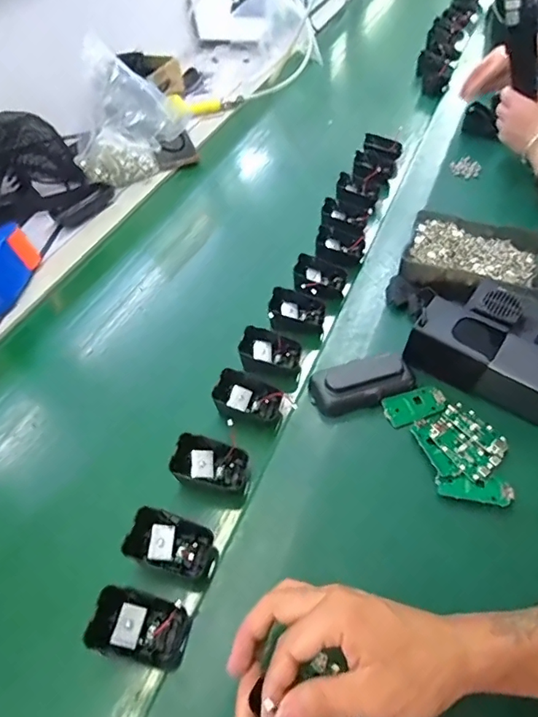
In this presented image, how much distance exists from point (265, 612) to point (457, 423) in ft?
0.868

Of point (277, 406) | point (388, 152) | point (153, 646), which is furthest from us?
point (388, 152)

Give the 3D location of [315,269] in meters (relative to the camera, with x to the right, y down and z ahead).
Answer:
(0.061, -0.117, 0.611)

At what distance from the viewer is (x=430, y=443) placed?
445 millimetres

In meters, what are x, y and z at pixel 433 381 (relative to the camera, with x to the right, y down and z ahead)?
(0.177, 0.025, 0.501)

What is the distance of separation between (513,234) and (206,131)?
2.139ft

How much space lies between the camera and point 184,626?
0.370m

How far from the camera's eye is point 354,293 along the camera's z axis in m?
0.609

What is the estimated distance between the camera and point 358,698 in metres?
0.264

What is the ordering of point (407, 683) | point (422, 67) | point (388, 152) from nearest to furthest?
1. point (407, 683)
2. point (388, 152)
3. point (422, 67)

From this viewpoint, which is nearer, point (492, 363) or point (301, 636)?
point (301, 636)

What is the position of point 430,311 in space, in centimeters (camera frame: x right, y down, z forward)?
(16.9, -4.9, 48.8)

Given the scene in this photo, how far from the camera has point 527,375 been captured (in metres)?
0.444

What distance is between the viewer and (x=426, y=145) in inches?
31.16

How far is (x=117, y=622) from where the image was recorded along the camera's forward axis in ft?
1.166

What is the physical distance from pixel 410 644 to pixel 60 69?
4.236 ft

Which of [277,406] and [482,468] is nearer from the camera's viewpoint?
[482,468]

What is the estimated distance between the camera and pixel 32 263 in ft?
2.218

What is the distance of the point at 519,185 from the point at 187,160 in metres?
0.562

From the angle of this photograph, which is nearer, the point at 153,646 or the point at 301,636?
the point at 301,636

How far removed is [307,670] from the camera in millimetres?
291

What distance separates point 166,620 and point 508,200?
0.714 meters

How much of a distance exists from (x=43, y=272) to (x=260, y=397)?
0.435 meters
